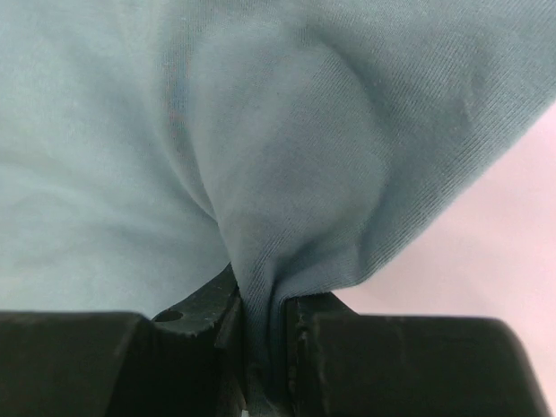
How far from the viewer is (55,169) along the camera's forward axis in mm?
190

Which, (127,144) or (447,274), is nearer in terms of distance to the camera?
(127,144)

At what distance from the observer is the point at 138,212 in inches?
7.47

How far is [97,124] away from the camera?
17.8 centimetres

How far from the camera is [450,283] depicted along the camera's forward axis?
0.23 meters

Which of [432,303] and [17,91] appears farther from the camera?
[432,303]

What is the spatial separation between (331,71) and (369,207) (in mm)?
46

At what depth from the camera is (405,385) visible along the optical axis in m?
0.03

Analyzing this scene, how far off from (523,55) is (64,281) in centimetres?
23.7

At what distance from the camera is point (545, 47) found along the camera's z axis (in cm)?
8.6

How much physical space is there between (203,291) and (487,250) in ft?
0.64

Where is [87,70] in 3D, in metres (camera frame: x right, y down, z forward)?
(-0.094, -0.068, 0.173)

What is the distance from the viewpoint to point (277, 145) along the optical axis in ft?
0.39

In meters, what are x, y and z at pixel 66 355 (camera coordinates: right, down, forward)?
(-0.019, 0.013, 0.032)

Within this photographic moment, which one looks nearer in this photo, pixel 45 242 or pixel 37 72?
pixel 37 72

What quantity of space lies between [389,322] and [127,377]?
0.02 m

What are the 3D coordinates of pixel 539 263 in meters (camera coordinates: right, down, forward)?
(0.150, 0.031, 0.197)

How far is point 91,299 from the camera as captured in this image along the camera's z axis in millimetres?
203

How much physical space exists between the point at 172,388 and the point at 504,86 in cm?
10.0

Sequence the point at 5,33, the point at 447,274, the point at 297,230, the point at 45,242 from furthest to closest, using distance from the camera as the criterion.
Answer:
the point at 447,274 → the point at 45,242 → the point at 5,33 → the point at 297,230

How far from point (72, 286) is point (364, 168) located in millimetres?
185

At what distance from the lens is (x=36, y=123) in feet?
0.60

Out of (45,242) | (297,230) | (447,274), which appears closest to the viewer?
(297,230)
